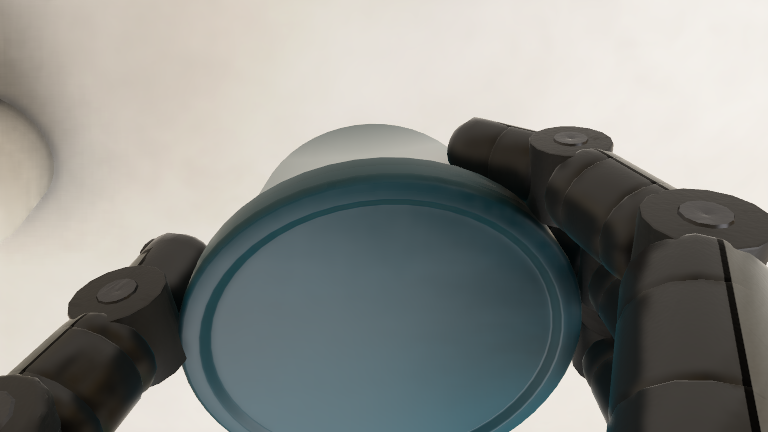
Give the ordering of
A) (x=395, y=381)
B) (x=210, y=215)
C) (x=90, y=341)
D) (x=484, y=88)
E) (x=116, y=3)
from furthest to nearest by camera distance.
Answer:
(x=210, y=215) > (x=484, y=88) > (x=116, y=3) > (x=395, y=381) > (x=90, y=341)

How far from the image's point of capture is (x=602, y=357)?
0.382ft

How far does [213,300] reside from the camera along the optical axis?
109mm

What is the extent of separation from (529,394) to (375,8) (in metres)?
0.198

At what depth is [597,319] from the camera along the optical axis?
0.406 ft

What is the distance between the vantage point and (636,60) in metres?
0.280

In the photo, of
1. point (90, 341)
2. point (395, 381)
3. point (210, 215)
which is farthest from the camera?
point (210, 215)

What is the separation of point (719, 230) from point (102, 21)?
272 mm

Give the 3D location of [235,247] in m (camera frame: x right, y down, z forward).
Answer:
(-0.030, 0.006, 0.102)

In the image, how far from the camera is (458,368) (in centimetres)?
12.8

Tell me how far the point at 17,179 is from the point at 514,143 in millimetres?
245

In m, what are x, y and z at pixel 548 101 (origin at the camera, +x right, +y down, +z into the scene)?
(0.092, -0.064, 0.288)

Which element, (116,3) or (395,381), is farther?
(116,3)

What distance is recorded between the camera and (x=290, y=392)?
0.127 meters

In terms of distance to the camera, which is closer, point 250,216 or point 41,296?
point 250,216

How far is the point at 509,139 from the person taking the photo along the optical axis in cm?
10.9

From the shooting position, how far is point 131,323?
102 mm

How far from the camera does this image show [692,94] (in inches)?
11.53

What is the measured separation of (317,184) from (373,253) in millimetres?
20

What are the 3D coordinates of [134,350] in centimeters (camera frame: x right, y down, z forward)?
(-4.8, 2.6, 10.0)

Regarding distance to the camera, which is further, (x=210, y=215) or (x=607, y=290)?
(x=210, y=215)

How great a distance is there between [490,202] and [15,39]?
10.34 inches
